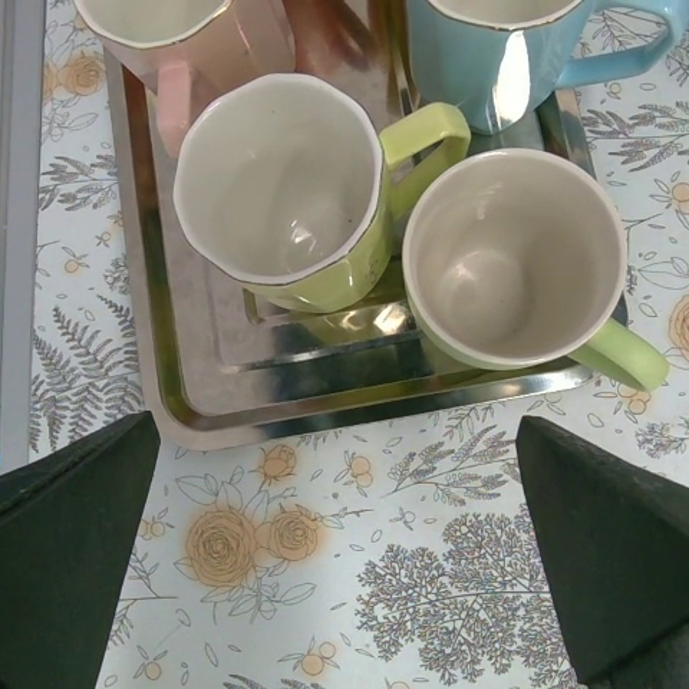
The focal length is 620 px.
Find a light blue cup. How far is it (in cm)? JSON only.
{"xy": [490, 46], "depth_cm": 24.0}
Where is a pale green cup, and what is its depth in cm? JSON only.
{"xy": [516, 240], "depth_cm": 30.8}
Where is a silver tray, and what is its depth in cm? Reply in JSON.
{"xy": [261, 372], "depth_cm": 34.3}
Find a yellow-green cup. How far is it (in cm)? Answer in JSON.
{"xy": [292, 201], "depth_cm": 32.6}
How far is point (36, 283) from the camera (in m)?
0.37
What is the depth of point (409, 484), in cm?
32.4
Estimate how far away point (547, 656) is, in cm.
30.3
